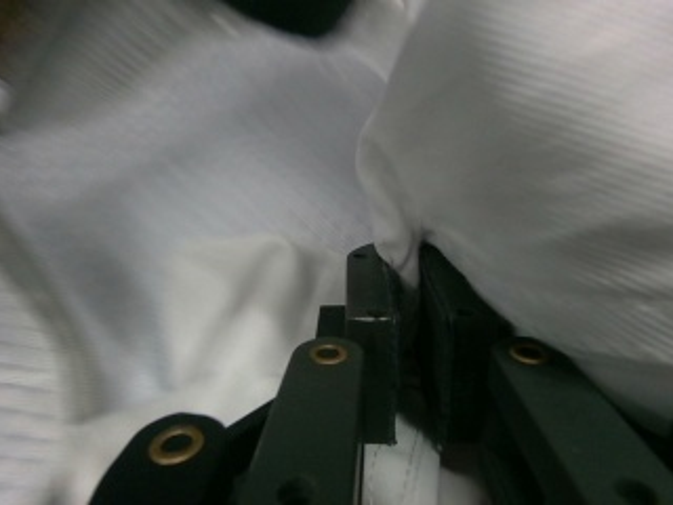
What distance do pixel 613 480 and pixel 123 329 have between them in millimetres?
126

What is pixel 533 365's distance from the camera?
0.068 m

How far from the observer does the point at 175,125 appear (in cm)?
17.1

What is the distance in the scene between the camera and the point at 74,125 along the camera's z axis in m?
0.173

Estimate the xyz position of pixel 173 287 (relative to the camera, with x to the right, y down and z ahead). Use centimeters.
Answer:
(-4.9, 1.0, 14.0)

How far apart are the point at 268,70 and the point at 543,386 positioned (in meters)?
0.154

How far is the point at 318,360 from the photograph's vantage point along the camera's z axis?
70 mm

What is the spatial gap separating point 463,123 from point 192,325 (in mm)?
94

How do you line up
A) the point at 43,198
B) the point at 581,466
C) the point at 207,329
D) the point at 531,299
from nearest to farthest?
the point at 581,466, the point at 531,299, the point at 207,329, the point at 43,198

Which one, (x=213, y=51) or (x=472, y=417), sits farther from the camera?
(x=213, y=51)

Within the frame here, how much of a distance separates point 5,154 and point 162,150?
0.057 m

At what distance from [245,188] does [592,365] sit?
128mm

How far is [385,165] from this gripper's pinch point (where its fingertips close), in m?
0.028

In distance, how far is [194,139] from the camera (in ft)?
0.557

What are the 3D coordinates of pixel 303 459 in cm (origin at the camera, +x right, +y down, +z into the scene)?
(-0.4, 2.3, 5.1)

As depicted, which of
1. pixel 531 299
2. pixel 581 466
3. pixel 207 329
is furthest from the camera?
pixel 207 329

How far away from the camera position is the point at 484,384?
0.256 feet

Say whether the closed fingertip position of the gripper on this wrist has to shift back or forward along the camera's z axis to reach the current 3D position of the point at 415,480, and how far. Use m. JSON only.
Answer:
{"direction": "back", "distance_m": 0.030}

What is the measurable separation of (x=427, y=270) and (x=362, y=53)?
128mm

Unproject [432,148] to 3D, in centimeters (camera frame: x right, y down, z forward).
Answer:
(1.8, -1.9, 8.2)

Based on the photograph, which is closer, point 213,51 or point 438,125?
point 438,125

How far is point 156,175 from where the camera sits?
0.546 feet

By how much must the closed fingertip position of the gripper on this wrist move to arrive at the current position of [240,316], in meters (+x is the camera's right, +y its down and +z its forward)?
(-0.041, 0.011, 0.018)

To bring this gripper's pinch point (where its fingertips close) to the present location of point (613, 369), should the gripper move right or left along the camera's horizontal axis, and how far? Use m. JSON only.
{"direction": "right", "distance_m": 0.025}

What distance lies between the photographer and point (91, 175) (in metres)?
0.165

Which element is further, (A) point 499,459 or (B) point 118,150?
(B) point 118,150

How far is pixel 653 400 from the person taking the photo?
0.202 feet
